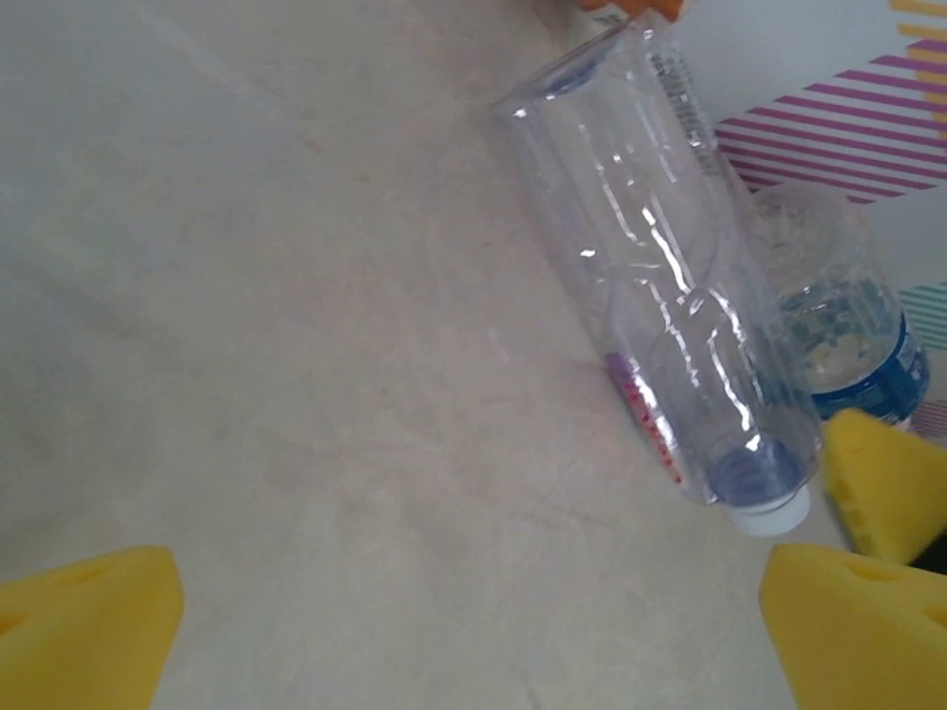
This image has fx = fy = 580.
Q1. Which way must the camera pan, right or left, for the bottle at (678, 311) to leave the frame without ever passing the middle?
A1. left

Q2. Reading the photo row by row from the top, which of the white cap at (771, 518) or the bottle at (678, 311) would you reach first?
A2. the bottle

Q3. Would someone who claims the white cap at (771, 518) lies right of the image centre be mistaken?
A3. no

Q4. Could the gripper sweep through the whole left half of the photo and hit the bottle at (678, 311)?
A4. no

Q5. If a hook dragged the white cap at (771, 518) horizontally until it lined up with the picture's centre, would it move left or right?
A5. left

